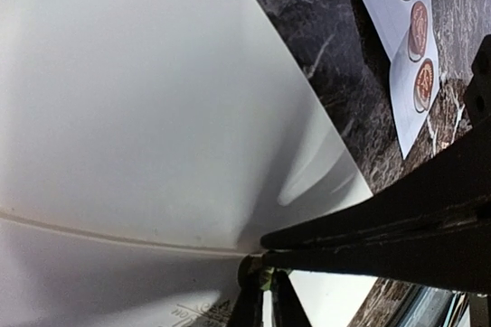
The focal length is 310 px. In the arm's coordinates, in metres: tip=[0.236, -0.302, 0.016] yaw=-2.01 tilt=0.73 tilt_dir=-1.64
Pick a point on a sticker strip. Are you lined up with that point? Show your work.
Sticker strip: pixel (403, 19)
Spot straight below the gripper: (256, 275)
Gap right in the image ≈ 0.085 m
Gap up in the image ≈ 0.092 m
Image right, in the arm's axes = (cos(yaw), sin(yaw)) = (cos(-2.01), sin(-2.01)) = (-0.425, -0.905)
Image up, in the arm's axes = (-sin(yaw), cos(yaw)) = (0.905, -0.425)
Move = gap right · image right + gap up · image up = 0.085 · (-0.425, -0.905) + 0.092 · (0.905, -0.425) = (0.047, -0.116) m
Goal = tip + move = (0.236, -0.302) + (0.047, -0.116) = (0.283, -0.418) m
Length of the move = √(0.047² + (-0.116)²) = 0.125 m
Lined up (within 0.02 m)? 0.125 ≥ 0.02, so no
